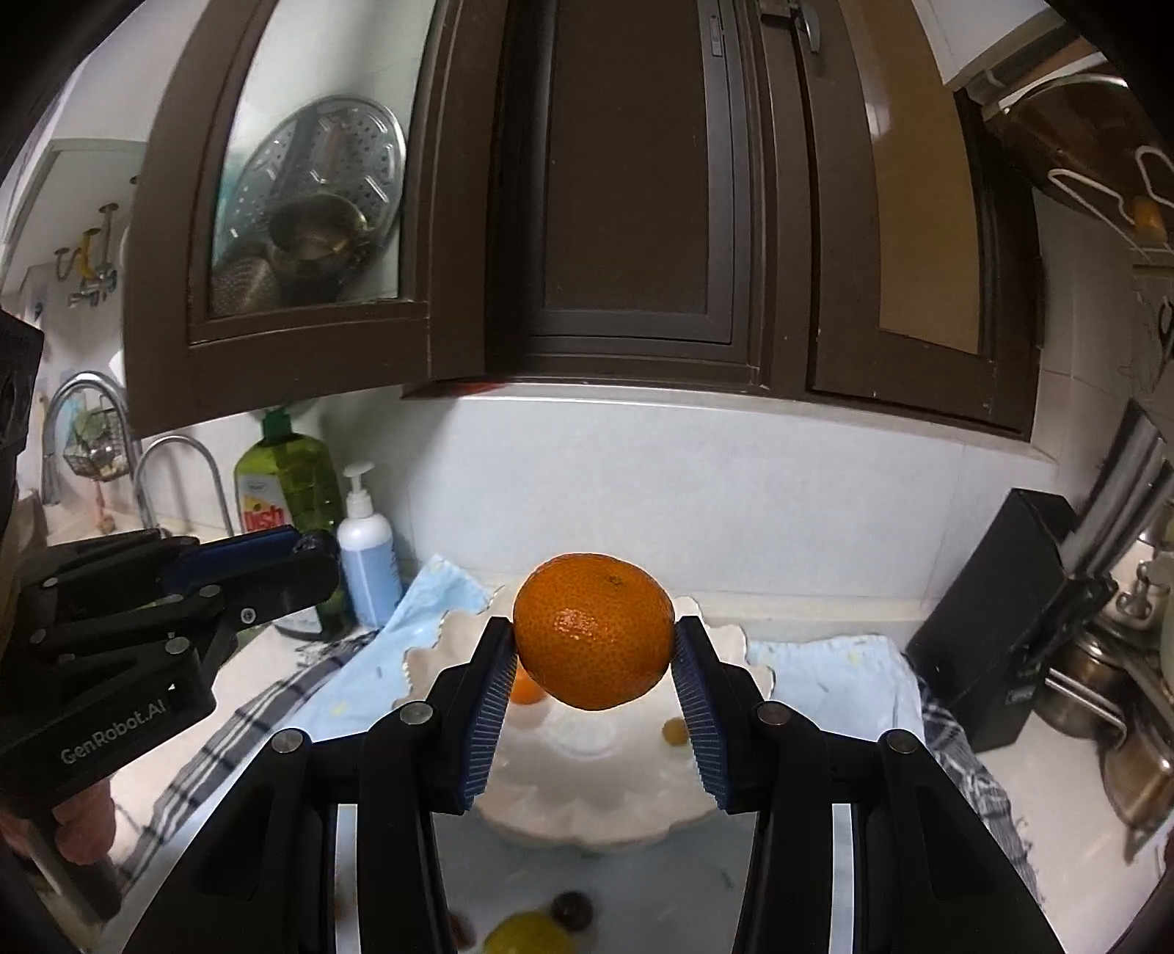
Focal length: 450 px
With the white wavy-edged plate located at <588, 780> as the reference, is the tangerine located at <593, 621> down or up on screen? Up
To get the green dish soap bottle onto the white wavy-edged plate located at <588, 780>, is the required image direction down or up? Down
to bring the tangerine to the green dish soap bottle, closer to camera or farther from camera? Farther
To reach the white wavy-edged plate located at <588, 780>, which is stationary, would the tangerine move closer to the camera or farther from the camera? Farther
